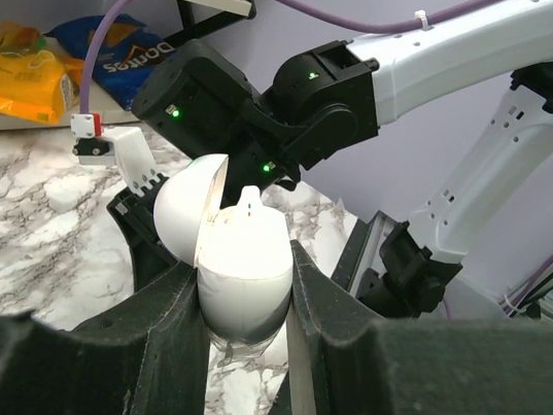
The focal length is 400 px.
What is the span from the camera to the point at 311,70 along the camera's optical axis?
296 millimetres

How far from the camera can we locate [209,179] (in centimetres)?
11.9

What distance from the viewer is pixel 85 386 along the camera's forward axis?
0.156 feet

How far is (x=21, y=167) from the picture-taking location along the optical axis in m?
0.470

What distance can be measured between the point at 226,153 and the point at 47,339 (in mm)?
277

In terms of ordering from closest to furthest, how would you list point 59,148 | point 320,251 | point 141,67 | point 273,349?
1. point 273,349
2. point 59,148
3. point 320,251
4. point 141,67

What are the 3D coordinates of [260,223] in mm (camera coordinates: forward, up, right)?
(112, -5, -5)

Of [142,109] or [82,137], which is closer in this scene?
[142,109]

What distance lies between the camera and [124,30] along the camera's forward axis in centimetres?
74.1

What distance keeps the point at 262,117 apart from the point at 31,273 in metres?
0.269

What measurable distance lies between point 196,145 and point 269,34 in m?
0.551

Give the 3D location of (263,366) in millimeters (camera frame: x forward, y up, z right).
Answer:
(420, -164, -14)

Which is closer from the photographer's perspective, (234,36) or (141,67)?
(141,67)

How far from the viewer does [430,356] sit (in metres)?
0.033

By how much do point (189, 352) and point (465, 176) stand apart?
1.320 ft

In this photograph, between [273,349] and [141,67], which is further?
[141,67]

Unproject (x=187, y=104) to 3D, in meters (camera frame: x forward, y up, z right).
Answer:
(0.271, 0.070, -0.060)

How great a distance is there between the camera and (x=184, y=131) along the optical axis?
0.917 feet

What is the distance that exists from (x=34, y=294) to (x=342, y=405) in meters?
0.386

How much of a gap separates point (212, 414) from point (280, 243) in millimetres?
310

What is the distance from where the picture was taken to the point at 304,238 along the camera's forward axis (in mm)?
640

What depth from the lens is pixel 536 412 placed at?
0.102 feet

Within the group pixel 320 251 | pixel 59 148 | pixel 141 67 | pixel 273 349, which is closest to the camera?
pixel 273 349
